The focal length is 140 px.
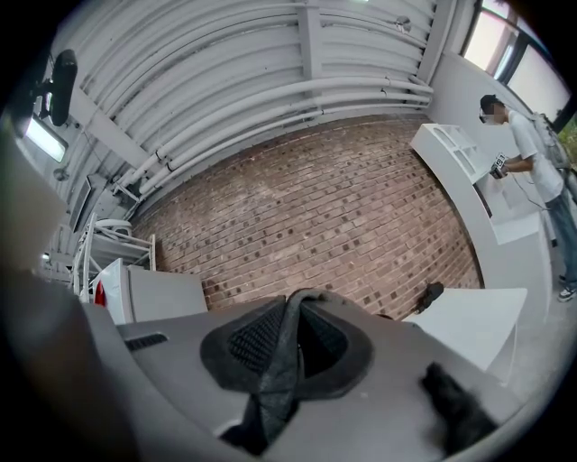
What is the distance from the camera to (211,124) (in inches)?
32.56

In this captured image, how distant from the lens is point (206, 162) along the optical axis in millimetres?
1198

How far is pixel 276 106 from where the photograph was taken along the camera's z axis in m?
0.929

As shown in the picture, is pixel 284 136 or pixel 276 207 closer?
pixel 276 207

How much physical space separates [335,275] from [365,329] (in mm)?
795

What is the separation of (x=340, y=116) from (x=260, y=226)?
4.875ft

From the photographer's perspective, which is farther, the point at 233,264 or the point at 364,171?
the point at 364,171

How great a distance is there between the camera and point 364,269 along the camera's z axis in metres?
0.768

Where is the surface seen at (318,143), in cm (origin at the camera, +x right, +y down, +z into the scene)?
(26.1, -81.9, 111.5)

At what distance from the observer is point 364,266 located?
30.42 inches

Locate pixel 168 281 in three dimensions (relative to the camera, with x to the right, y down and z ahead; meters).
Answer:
(-0.631, 0.260, 0.539)

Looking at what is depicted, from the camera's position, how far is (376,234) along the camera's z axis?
0.819 meters

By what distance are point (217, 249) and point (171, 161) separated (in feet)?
3.173

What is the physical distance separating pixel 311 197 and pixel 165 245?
138.7cm

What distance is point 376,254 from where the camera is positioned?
78.4 centimetres

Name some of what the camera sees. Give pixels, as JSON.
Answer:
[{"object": "grey webbing strap", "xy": [274, 379]}]

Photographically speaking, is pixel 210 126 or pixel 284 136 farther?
pixel 284 136

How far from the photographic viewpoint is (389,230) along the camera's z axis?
0.813 metres
